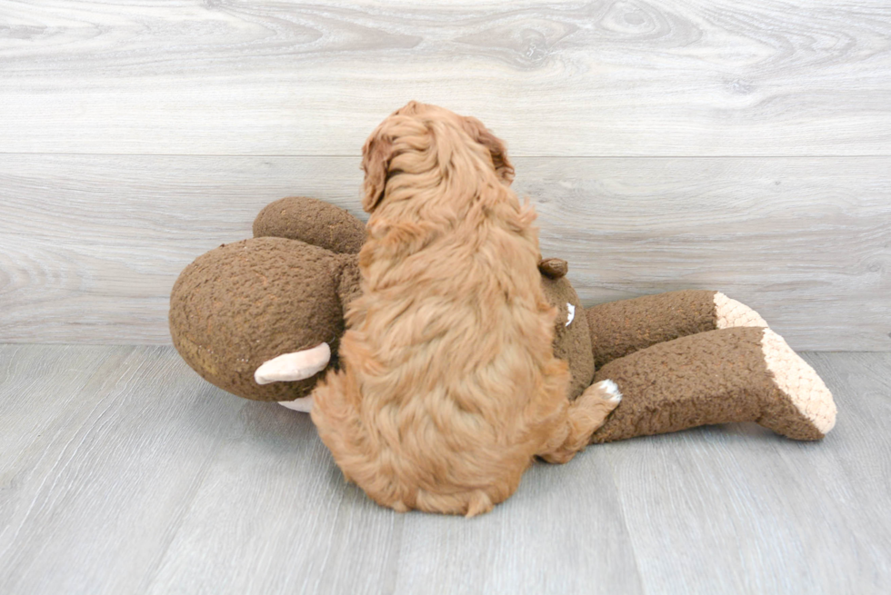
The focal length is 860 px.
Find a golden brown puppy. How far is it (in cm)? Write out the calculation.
Pixel: (450, 331)
Edges: (432, 105), (457, 512)
Span in the image = √((457 - 432)² + (512 - 105)²) = 408 px
True span ≈ 29.9 cm
Depth = focal length × true span / span in the image = 860 × 29.9 / 408 = 63.0 cm
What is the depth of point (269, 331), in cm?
69.4
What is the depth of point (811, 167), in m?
0.82
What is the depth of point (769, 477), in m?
0.71
